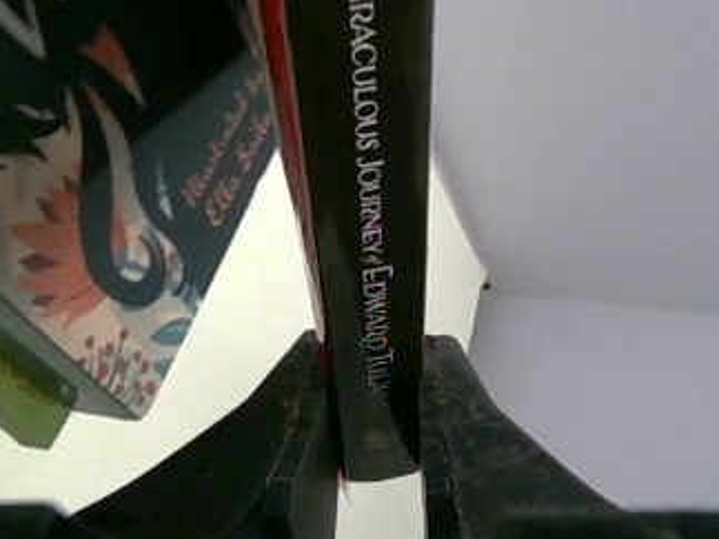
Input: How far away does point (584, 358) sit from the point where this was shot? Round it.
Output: About 80 centimetres
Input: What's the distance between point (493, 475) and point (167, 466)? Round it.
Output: About 3 centimetres
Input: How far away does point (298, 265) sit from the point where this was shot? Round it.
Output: About 46 centimetres
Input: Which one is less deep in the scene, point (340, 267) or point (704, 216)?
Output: Point (340, 267)
